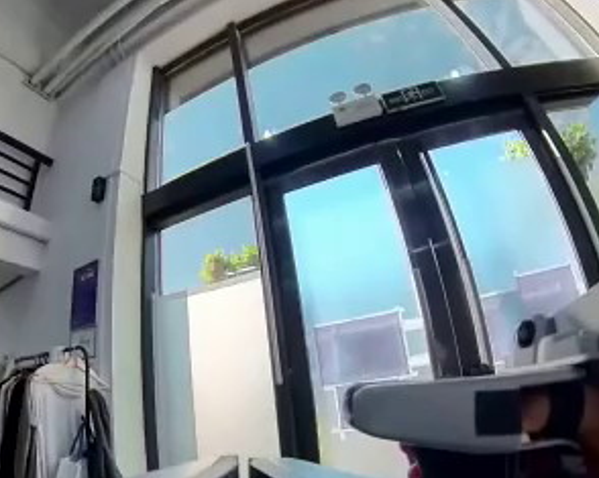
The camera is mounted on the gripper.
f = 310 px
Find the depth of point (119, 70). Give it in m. 2.77 m
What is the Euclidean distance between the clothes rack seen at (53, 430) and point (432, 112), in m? 2.69 m
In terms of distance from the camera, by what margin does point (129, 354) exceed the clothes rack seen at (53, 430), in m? 0.58 m
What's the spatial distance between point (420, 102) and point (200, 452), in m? 2.46 m
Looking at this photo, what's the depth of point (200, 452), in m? 1.44 m
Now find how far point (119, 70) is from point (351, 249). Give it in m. 2.96 m
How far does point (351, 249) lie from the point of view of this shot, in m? 1.69 m
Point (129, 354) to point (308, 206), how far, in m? 1.42 m
